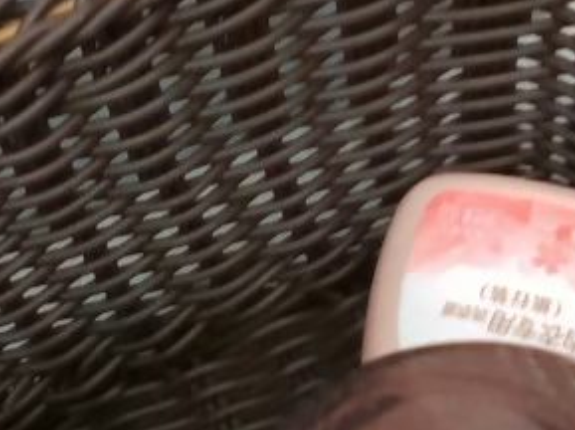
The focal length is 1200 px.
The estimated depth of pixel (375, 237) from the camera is 10.6 inches.
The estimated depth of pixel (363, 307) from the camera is 10.7 inches.
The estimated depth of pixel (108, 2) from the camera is 8.4 inches.
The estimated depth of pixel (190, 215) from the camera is 9.9 inches.
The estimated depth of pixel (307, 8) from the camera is 8.9 inches.
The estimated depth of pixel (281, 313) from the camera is 10.8 inches.
